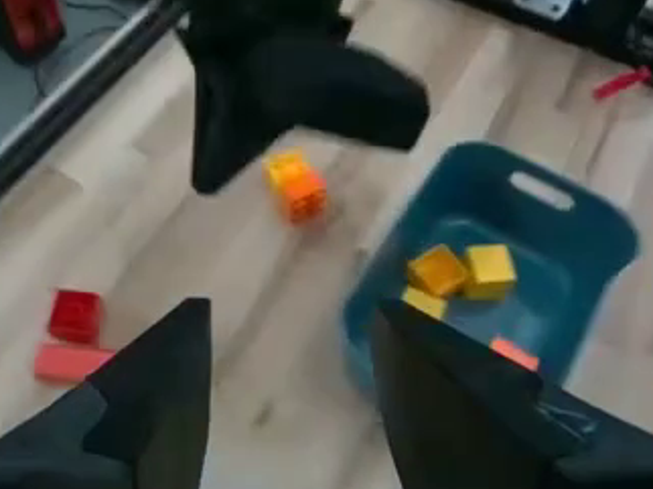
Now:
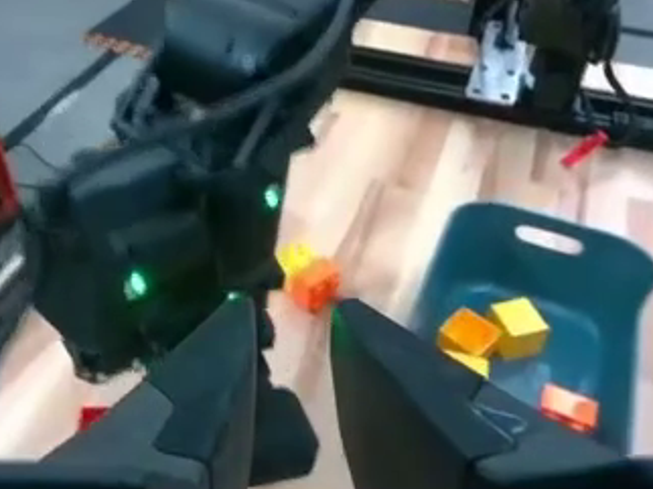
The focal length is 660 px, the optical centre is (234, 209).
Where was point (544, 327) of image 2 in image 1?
[512, 278]
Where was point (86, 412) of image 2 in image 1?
[59, 298]
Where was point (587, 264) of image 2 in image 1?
[573, 221]
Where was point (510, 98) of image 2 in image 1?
[559, 11]
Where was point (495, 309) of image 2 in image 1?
[470, 252]
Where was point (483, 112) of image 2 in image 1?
[527, 22]
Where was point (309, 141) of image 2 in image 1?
moved
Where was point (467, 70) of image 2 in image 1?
out of view
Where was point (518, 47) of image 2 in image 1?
out of view
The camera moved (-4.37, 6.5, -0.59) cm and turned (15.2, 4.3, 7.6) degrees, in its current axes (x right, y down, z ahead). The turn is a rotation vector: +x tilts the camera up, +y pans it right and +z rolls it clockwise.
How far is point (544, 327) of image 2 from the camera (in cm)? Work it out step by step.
Match in image 1: (512, 278)
Lens distortion: small
With the camera's turn undone = (512, 278) rotated by (-15.2, -4.3, -7.6) degrees = (488, 423)
Shift in y = 423 - 327 = 96 px
Pixels from centre = 423 - 209 = 214 px
Depth = (focal length * move down - pixels from centre * move ahead) / shift = (660 * 6.5 - 214 * (-0.59)) / 96 = (4290 - (-126.26)) / 96 = 4416.26 / 96 = 46.0 cm
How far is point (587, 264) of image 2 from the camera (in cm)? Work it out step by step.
Match in image 1: (573, 221)
Lens distortion: small
With the camera's turn undone = (573, 221) rotated by (-15.2, -4.3, -7.6) degrees = (532, 355)
Shift in y = 355 - 264 = 91 px
Pixels from centre = 355 - 209 = 146 px
Depth = (focal length * move down - pixels from centre * move ahead) / shift = (660 * 6.5 - 146 * (-0.59)) / 91 = (4290 - (-86.14)) / 91 = 4376.14 / 91 = 48.1 cm
